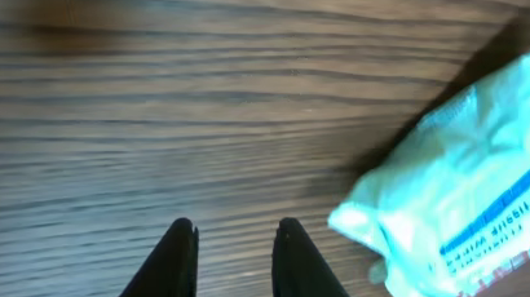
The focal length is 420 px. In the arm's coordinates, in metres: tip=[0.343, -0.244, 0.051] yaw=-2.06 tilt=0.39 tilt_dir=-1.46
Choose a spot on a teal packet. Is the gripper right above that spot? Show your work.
Teal packet: pixel (477, 194)
Going straight down, the gripper lands at: (174, 150)
Offset right in the image ≈ 0.106 m
Offset up in the image ≈ -0.016 m
Image right, in the arm's axes = (cos(yaw), sin(yaw)) = (cos(-2.06), sin(-2.06)) = (-0.470, -0.883)
Image up, in the arm's axes = (-sin(yaw), cos(yaw)) = (0.883, -0.470)
Move = offset right × image right + offset up × image up = 0.106 × (-0.470, -0.883) + (-0.016) × (0.883, -0.470) = (-0.064, -0.086) m
Goal = tip + move = (0.343, -0.244) + (-0.064, -0.086) = (0.279, -0.330) m
Distance to move = √((-0.064)² + (-0.086)²) = 0.107 m
Lined up (within 0.02 m)? 0.107 ≥ 0.02, so no
